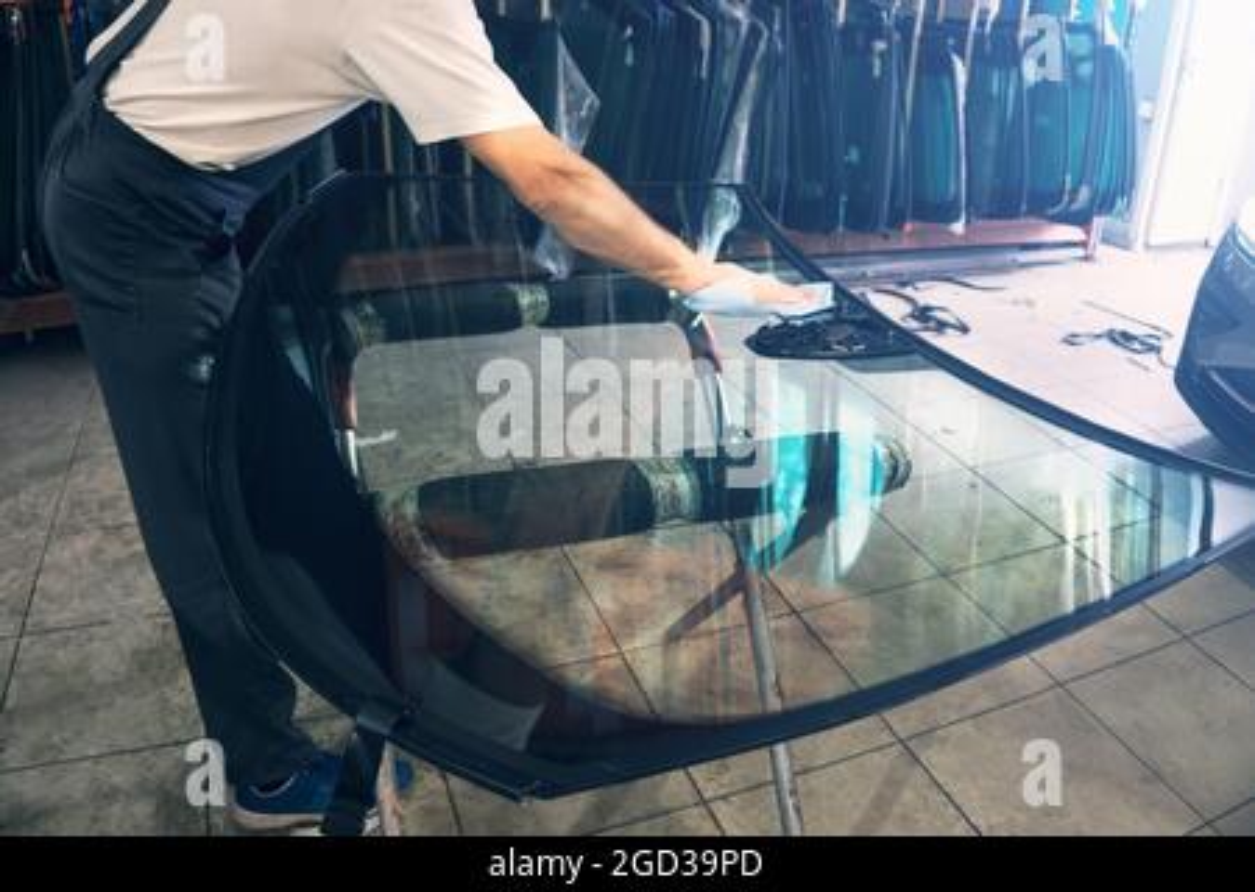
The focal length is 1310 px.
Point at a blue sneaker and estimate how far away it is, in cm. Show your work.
Pixel: (299, 798)
Opposite edges: (232, 815), (411, 767)
Size in pixels = sqrt((411 - 232)^2 + (815 - 767)^2) = 185 px
Real size ≈ 27.0 cm
Distance = focal length * real size / size in pixels = 1310 * 27.0 / 185 = 191.2 cm
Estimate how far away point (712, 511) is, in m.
1.550
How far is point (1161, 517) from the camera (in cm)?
154.2
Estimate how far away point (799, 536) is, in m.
1.575
